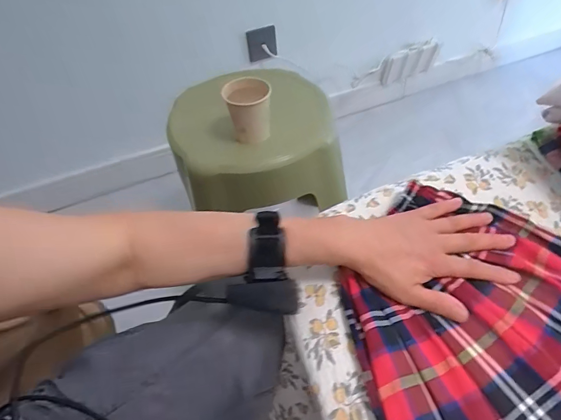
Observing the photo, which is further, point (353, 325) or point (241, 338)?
point (241, 338)

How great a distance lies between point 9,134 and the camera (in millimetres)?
761

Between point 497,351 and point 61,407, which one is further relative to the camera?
point 61,407

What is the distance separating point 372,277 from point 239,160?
0.285 metres

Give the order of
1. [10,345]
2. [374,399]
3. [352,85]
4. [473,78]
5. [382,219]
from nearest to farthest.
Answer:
[374,399] < [382,219] < [10,345] < [352,85] < [473,78]

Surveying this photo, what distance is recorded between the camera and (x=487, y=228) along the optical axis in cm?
41.7

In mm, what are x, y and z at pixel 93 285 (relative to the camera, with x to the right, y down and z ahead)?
(-155, 63, 316)

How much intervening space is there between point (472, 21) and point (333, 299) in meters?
1.600

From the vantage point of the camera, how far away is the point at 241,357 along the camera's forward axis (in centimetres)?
44.3

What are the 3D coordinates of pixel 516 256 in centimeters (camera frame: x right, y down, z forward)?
(25.2, 5.0, 39.1)

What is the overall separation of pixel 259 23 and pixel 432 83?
843 millimetres

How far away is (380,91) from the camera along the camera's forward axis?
1368mm

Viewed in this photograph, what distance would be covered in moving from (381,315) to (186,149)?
36.1 centimetres

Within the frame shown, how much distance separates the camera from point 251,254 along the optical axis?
362 millimetres

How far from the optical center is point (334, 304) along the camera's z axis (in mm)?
390

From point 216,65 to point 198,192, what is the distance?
2.180 ft

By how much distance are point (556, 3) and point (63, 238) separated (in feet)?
6.118

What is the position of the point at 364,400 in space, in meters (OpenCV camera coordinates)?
(0.075, 0.170, 0.332)

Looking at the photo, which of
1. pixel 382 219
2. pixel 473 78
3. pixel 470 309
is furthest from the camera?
pixel 473 78

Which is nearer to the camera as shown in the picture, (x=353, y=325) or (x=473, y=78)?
(x=353, y=325)

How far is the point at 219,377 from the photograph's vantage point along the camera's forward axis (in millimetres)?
440

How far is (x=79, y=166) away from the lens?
0.870 metres

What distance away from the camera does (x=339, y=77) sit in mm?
1257
